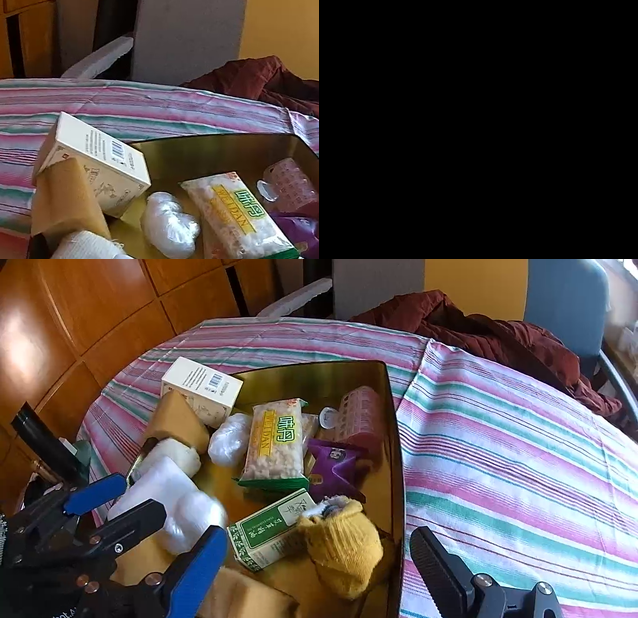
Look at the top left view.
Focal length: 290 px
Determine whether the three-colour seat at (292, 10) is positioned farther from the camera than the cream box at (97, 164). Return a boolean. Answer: True
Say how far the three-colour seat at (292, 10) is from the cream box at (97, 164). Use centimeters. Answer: 91.6 centimeters
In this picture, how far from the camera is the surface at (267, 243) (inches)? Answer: 7.6 inches
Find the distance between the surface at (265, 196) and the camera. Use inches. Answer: 10.1 inches
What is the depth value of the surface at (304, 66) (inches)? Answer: 35.4 inches
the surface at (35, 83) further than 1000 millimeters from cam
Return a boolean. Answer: False
